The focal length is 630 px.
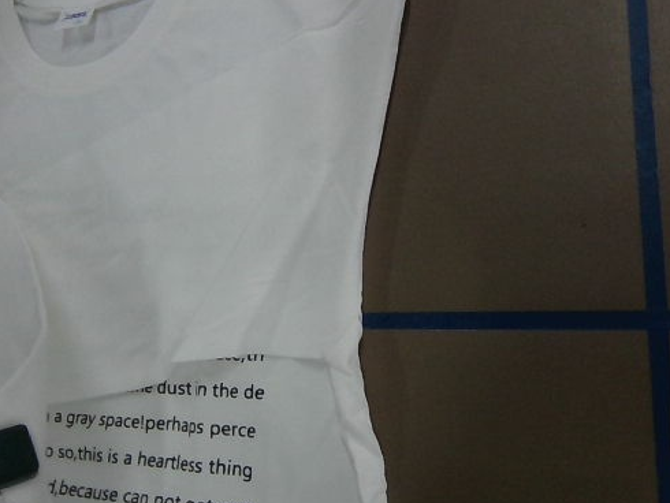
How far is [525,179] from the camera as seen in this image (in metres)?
0.358

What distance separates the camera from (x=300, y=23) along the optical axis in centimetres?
42.7

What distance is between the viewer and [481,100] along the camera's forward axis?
375 millimetres

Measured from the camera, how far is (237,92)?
43.5 cm

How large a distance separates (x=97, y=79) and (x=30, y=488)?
29.4 cm

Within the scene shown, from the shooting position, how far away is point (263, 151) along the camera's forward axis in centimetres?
41.9

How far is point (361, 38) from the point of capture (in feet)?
1.338

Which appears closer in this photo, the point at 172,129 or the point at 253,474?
the point at 253,474

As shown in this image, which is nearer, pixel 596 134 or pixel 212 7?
pixel 596 134

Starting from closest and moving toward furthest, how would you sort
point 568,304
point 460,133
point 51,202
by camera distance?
point 568,304 < point 460,133 < point 51,202

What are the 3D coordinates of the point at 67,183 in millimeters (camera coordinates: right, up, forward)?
(-198, 50, 471)

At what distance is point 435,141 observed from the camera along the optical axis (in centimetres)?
38.0

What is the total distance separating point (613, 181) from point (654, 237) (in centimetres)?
3.7

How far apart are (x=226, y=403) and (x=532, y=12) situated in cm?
30.1

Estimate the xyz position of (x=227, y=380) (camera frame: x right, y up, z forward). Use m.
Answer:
(-0.066, -0.080, 0.395)

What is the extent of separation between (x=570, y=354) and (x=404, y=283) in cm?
9.9

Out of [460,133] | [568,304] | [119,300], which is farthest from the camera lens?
[119,300]

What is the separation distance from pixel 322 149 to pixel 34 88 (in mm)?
256

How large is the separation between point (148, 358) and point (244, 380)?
0.234 feet

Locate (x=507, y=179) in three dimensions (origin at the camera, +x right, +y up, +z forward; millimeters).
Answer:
(100, 41, 361)

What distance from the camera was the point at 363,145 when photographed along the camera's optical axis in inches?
15.50

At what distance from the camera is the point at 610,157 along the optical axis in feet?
1.128

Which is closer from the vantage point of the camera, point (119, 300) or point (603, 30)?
point (603, 30)
